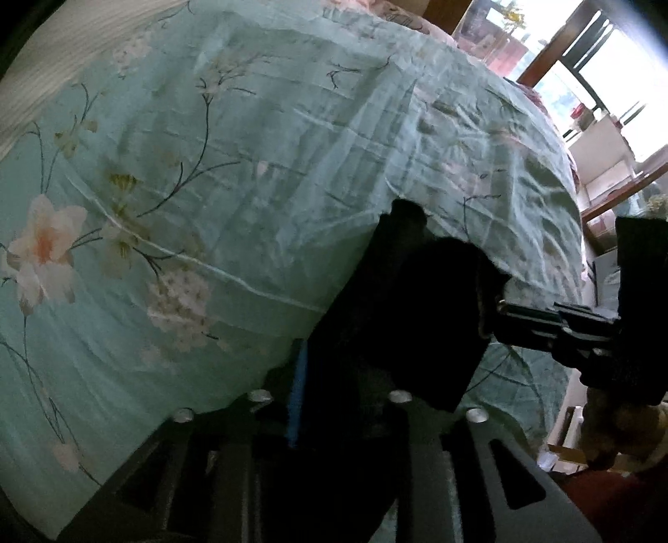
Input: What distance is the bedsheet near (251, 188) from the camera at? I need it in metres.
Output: It's about 0.164 m away.
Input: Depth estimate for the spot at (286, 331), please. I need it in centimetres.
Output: Its depth is about 15.1 cm.
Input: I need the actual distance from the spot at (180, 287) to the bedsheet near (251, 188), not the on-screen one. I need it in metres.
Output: They're about 0.082 m apart.
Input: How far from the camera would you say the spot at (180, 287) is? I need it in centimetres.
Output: Around 14.2 cm.
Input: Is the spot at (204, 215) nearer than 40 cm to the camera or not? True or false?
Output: true
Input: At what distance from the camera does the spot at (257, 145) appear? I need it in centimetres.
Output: Around 17.2 cm.
